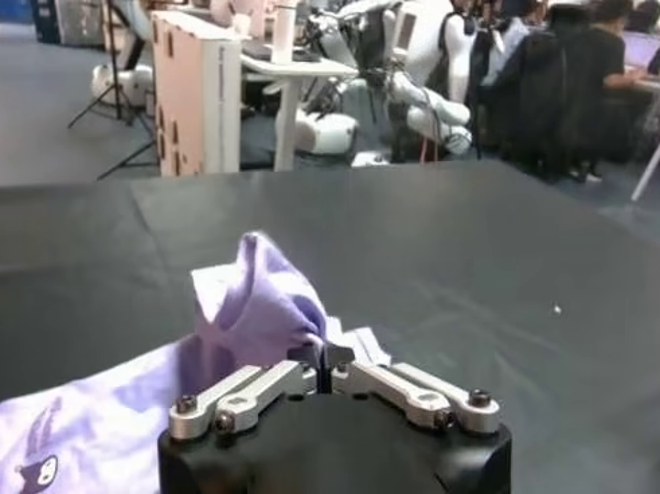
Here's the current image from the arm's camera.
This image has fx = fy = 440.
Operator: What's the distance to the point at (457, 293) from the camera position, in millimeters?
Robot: Around 452 millimeters.
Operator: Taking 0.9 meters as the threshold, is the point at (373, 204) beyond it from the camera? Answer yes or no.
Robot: no
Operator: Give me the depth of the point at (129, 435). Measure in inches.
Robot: 9.8 inches.
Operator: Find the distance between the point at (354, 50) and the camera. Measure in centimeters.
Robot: I'd say 289.2 centimeters.
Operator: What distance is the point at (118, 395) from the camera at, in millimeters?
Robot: Approximately 259 millimeters.
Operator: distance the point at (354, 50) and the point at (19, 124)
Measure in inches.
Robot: Roughly 91.6 inches.
